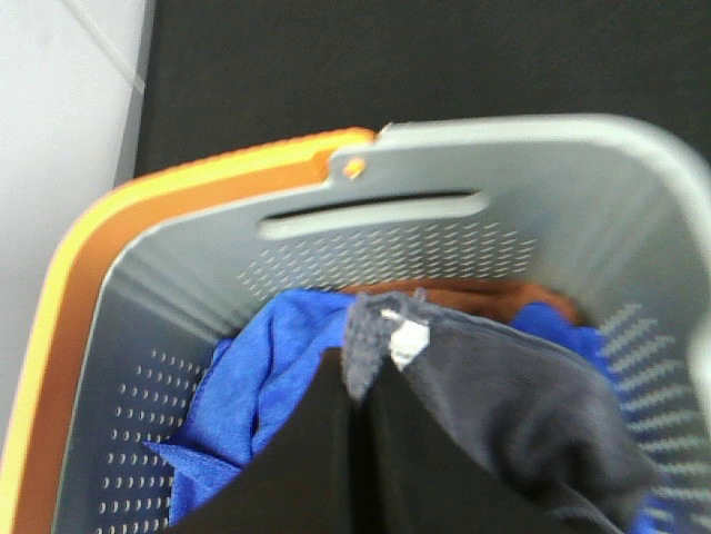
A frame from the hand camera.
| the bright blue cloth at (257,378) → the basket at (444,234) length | 135 millimeters |
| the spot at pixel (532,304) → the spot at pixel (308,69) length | 290 millimeters |
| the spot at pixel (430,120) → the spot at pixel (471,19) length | 106 millimeters |
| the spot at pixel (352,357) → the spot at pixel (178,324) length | 232 millimeters |
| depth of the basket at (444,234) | 299 millimeters |
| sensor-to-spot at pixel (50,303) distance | 226 millimeters |
